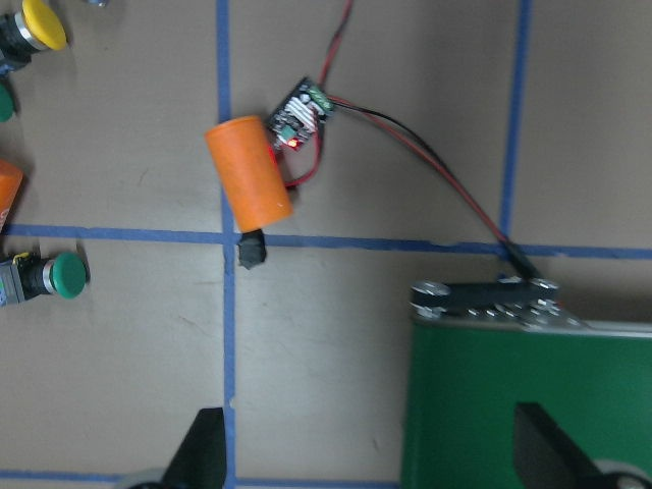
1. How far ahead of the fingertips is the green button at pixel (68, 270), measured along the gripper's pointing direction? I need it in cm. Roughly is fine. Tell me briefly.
That'd be 23 centimeters.
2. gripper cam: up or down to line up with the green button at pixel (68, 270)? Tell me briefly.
Shift up.
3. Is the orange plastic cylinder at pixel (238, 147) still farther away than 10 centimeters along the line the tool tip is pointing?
Yep
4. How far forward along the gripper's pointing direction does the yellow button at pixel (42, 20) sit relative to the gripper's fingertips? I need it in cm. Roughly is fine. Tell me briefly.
That'd be 21 centimeters.
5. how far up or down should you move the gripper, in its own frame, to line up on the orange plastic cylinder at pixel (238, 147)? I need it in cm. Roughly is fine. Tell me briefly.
Move 11 centimeters up.
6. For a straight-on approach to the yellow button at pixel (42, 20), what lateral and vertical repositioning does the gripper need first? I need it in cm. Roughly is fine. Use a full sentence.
The move is 23 centimeters to the left and 20 centimeters up.
